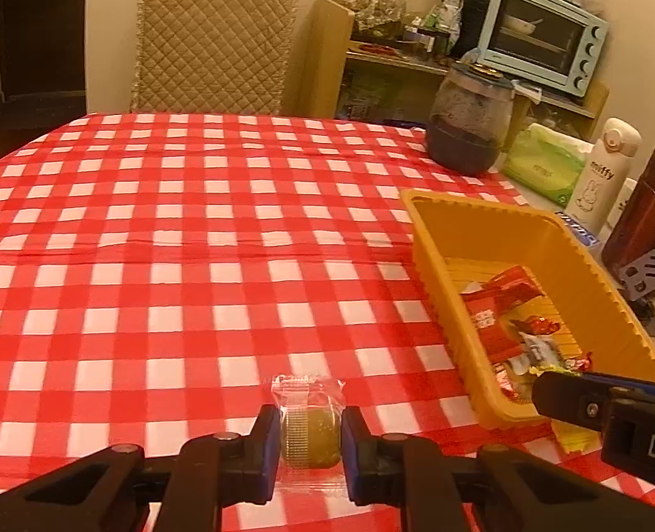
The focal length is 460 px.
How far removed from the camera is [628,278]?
1.612 ft

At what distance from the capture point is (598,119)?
1308 millimetres

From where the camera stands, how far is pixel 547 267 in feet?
1.63

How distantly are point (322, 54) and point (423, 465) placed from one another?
1.32 m

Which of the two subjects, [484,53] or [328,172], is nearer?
[328,172]

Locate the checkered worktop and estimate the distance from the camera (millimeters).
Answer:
(139,258), 405 millimeters

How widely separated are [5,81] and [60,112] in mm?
658

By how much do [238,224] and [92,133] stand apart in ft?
1.05

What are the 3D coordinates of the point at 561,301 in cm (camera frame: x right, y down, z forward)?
(25.8, 3.5, 46.5)

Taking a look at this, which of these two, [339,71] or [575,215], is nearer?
[575,215]

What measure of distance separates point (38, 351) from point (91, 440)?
0.10m

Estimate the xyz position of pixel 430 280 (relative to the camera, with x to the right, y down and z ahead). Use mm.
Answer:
(95, 13, 420)

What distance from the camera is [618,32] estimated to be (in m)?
1.14

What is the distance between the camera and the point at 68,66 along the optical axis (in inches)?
99.49

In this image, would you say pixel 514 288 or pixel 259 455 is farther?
pixel 514 288

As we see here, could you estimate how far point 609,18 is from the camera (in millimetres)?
1167

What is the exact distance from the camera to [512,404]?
27.4 centimetres

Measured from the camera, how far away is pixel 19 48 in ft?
7.76

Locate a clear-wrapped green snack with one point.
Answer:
(310, 431)
